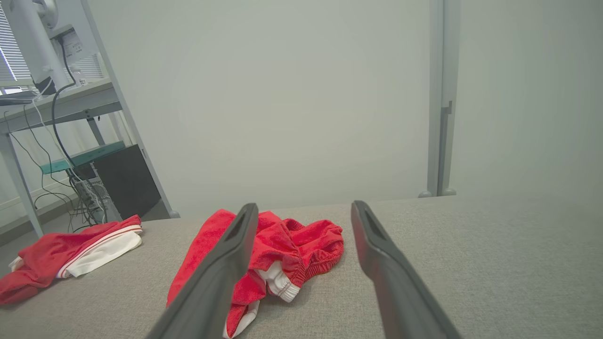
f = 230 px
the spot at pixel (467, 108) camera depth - 60.9cm
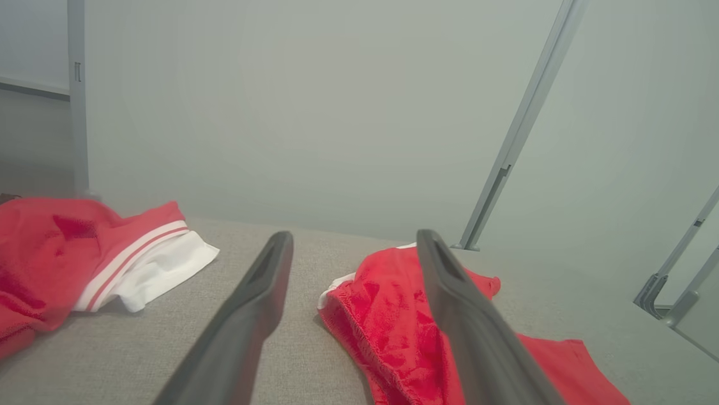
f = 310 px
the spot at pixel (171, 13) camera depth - 58.2cm
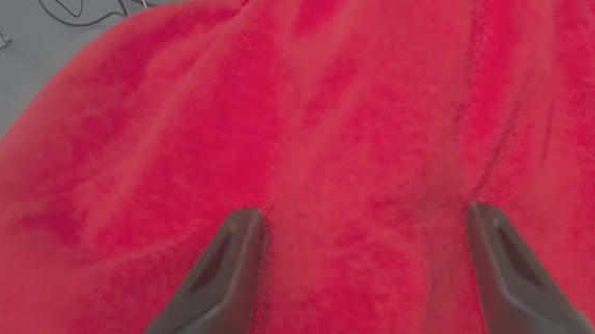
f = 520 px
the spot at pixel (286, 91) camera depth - 11.6cm
